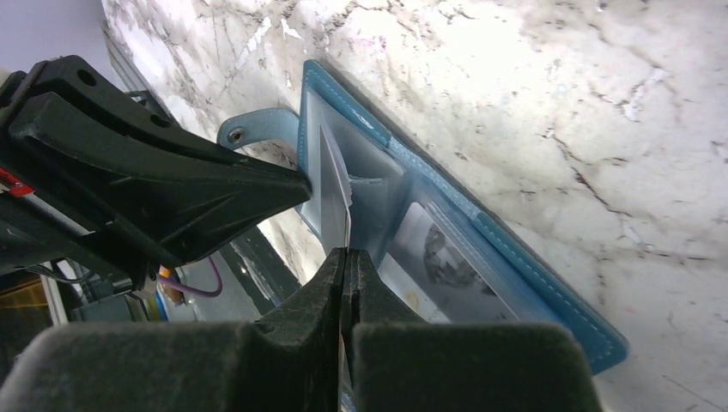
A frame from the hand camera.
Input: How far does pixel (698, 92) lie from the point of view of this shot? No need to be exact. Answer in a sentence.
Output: The camera is 75mm from pixel (698, 92).
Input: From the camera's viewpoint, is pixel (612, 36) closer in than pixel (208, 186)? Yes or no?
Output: Yes.
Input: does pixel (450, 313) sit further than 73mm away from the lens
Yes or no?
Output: Yes.
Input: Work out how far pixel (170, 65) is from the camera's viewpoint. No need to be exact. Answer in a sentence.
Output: Its depth is about 359mm.
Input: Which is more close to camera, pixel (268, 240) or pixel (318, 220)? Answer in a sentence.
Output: Pretty sure it's pixel (318, 220).
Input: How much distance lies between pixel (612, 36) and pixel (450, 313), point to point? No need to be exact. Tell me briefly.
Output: Estimated: 110mm.
